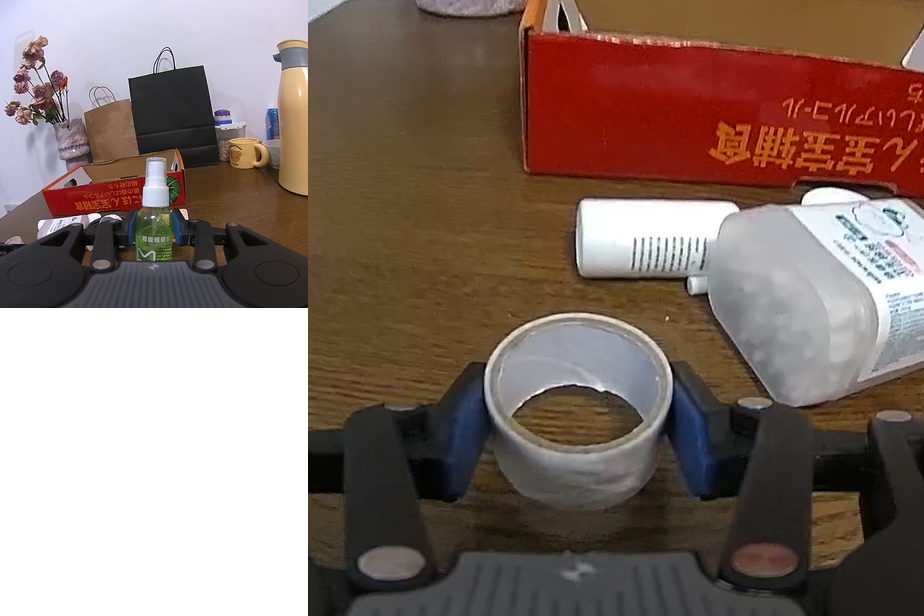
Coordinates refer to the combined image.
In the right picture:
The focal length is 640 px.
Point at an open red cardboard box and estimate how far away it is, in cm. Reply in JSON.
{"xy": [798, 129], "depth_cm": 28.4}
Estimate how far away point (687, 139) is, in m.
0.29
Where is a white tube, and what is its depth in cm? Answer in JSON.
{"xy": [644, 237], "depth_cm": 22.3}
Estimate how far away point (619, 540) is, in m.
0.15
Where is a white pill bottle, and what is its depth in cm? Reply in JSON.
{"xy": [841, 300], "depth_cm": 16.5}
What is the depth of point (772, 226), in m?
0.19
